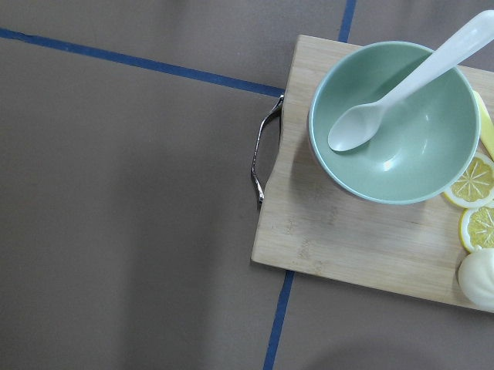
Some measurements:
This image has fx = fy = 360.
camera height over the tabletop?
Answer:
The camera is at 375 millimeters.
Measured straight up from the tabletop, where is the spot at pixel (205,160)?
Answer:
It's 0 millimeters up.
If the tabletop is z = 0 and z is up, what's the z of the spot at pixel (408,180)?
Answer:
Its height is 55 millimeters.
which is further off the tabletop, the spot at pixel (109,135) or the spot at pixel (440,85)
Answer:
It's the spot at pixel (440,85).
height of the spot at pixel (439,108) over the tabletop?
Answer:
It's 57 millimeters up.
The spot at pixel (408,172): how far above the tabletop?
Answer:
Its height is 49 millimeters.
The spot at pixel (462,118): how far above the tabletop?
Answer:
Its height is 72 millimeters.
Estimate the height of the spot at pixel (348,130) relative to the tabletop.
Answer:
It's 43 millimeters up.
